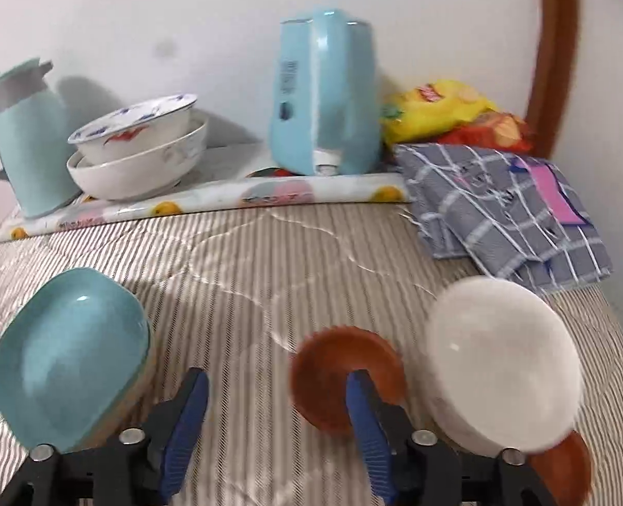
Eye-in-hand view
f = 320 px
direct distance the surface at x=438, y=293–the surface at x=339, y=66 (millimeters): 223
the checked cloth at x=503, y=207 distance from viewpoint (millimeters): 306
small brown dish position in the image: x=333, y=365
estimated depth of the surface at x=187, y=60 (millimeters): 391
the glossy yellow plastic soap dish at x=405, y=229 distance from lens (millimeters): no glossy yellow plastic soap dish visible
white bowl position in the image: x=503, y=372
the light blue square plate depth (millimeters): 189
